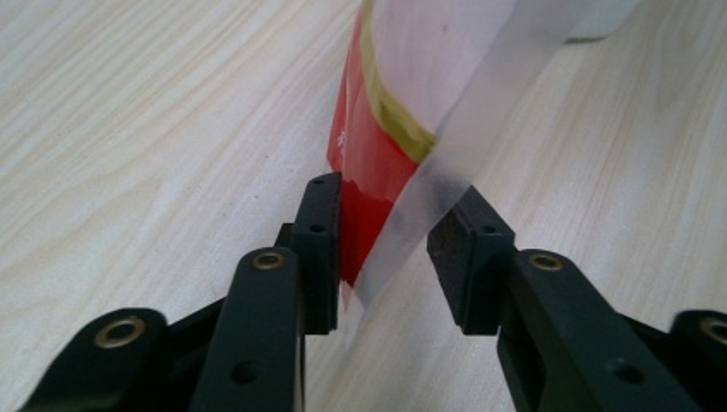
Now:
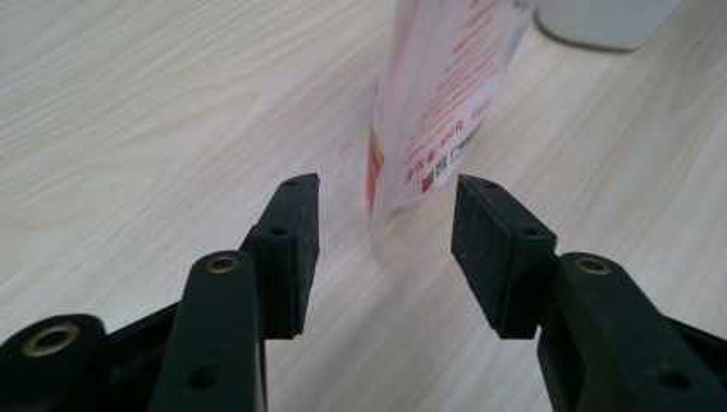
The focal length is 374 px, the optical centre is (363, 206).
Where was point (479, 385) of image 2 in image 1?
out of view
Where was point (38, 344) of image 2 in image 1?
on the gripper
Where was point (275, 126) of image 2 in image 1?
[190, 219]
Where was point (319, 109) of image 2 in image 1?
[244, 184]
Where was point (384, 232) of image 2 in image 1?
[347, 347]
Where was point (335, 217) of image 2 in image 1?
hidden
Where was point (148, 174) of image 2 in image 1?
[29, 324]
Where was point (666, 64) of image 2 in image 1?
[644, 47]
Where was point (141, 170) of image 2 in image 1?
[19, 321]
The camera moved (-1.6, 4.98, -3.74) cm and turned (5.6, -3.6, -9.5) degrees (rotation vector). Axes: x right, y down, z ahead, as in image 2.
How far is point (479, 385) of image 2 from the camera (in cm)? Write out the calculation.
In image 1: out of view, so can't triangulate
Depth ≈ 13.6 cm
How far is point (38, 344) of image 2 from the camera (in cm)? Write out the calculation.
In image 1: it moves with the camera, so can't triangulate
Depth ≈ 5.6 cm
